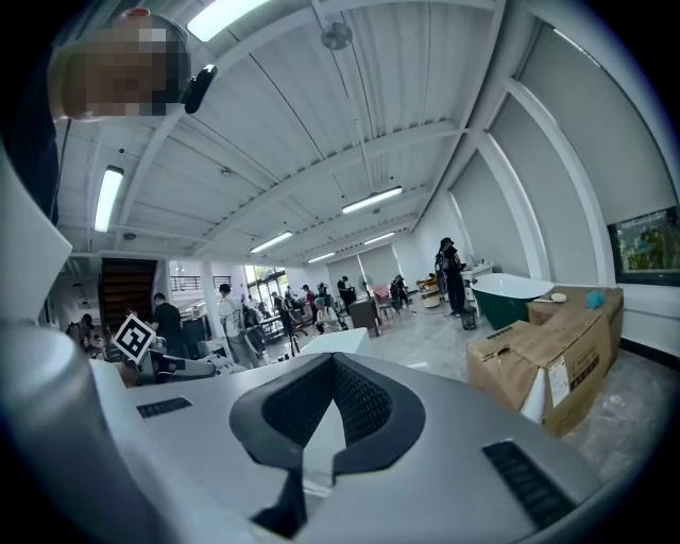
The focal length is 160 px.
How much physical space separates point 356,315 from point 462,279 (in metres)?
2.175

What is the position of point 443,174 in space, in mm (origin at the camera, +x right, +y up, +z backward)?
(2267, 2067, -2707)

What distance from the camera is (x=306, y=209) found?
3.202 meters

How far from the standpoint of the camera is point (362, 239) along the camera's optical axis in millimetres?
4498

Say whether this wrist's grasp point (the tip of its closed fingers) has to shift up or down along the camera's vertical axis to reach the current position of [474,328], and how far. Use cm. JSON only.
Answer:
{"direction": "down", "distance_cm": 79.0}

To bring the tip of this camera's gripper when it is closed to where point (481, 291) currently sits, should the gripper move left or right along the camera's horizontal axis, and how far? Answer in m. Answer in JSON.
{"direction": "right", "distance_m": 1.921}

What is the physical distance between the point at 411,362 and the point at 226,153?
3320 mm

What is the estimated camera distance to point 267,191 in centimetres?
226.1

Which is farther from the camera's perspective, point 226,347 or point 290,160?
point 226,347

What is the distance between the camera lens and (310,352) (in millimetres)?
1616

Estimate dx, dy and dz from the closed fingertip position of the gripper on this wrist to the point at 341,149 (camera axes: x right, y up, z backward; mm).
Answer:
(81, 1751, -1784)

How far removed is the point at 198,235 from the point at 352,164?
3170mm

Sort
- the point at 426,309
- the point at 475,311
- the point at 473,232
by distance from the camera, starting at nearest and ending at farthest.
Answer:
1. the point at 475,311
2. the point at 473,232
3. the point at 426,309

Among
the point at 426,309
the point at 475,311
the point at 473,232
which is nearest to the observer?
the point at 475,311

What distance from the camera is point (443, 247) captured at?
2800mm

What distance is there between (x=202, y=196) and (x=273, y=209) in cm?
126.8

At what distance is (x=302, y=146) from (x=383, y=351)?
3.114 metres

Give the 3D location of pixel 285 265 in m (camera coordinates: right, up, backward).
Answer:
(-1.483, 0.216, -4.543)

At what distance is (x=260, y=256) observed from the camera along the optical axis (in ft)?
14.329

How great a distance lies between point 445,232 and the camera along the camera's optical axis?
3.523 metres

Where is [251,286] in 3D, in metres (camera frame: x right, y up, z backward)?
(-2.445, -0.398, -4.299)

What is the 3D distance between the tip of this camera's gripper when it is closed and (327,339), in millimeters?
2010

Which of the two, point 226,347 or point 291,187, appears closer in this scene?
point 291,187

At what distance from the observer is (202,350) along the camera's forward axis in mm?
2442

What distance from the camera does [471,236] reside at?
2.691 metres

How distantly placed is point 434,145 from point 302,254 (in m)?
4.119

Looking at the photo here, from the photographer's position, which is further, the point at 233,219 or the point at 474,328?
the point at 233,219
